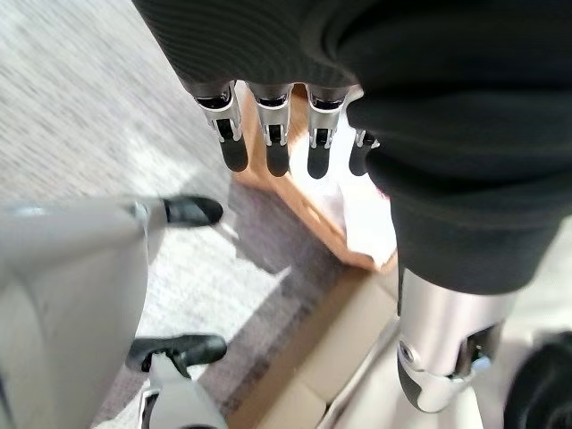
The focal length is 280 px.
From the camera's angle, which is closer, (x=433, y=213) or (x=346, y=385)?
(x=433, y=213)

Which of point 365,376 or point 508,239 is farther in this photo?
point 365,376

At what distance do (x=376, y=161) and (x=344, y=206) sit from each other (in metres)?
0.369

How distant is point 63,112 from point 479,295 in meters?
0.658

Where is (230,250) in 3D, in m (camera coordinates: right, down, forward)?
(-0.137, 0.044, 0.616)

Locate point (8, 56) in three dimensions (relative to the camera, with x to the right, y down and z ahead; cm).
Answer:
(-47.9, -29.4, 46.1)

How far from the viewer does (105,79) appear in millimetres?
511

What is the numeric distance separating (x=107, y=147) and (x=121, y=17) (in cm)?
23.9

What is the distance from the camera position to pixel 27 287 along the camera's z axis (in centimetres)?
16.0

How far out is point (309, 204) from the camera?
430mm

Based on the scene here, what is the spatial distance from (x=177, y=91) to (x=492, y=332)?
24.69 inches

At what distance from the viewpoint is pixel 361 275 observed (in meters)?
0.549

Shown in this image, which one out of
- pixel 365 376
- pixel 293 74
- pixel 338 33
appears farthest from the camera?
pixel 365 376

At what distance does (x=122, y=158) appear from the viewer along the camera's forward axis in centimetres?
53.0

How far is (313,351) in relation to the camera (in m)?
0.489

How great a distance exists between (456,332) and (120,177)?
1.965ft

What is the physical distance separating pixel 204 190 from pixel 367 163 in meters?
0.553

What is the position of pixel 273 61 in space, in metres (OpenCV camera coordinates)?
(-0.005, -0.044, 0.073)

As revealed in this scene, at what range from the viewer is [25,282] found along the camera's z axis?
159mm

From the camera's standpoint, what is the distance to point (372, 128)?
64mm

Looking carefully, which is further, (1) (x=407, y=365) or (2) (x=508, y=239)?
(1) (x=407, y=365)

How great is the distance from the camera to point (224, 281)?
0.617 m

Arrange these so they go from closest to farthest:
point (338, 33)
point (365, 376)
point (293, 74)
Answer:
point (338, 33), point (293, 74), point (365, 376)
